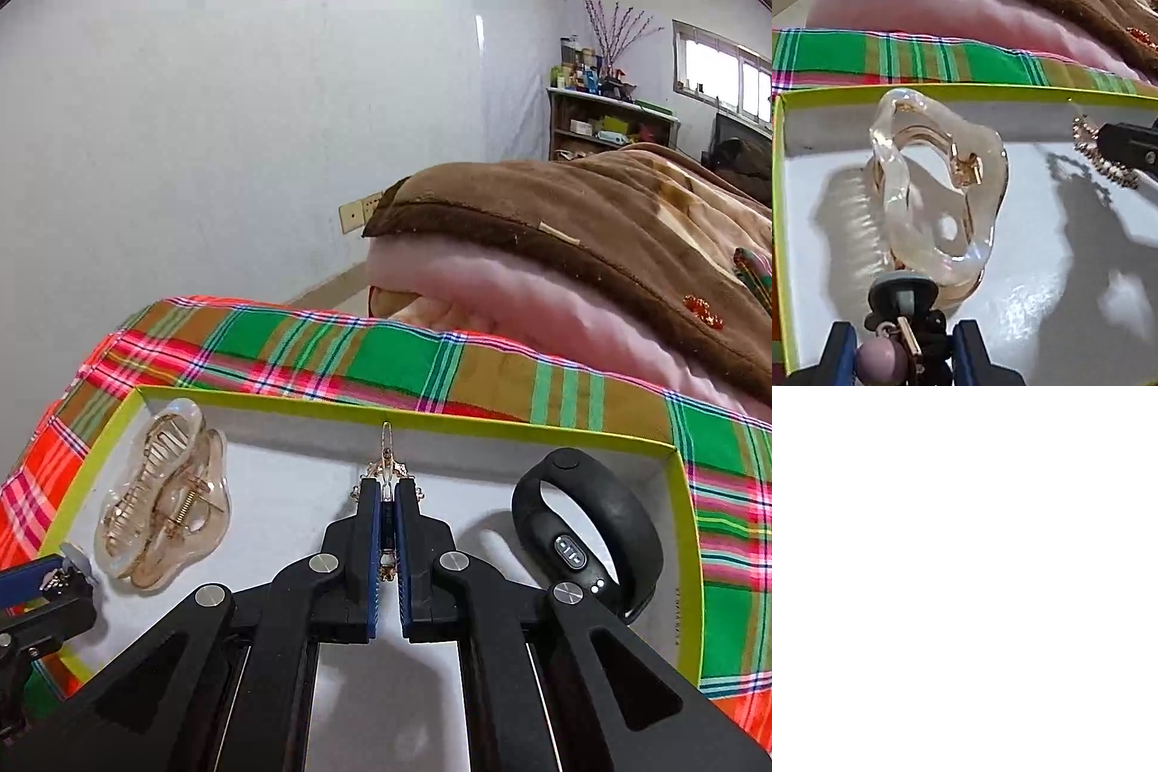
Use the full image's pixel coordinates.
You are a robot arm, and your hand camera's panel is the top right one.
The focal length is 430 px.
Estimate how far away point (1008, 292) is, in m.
0.170
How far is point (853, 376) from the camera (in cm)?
10.9
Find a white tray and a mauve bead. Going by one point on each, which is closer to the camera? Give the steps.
White tray: pixel (1048, 301), depth ≈ 16.9 cm
Mauve bead: pixel (877, 364), depth ≈ 10.9 cm
Compare the depths: 10.9 < 16.9
Answer: mauve bead
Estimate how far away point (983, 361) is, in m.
0.098
